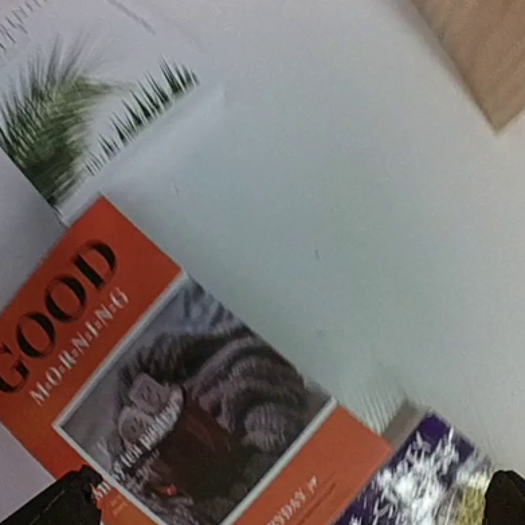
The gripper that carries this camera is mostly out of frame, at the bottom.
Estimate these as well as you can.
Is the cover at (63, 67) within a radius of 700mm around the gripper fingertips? yes
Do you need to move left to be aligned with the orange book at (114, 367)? yes
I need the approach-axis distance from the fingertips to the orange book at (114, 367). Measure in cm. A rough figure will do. approximately 17cm
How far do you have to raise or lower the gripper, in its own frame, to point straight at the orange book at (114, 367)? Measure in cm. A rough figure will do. down by 9cm
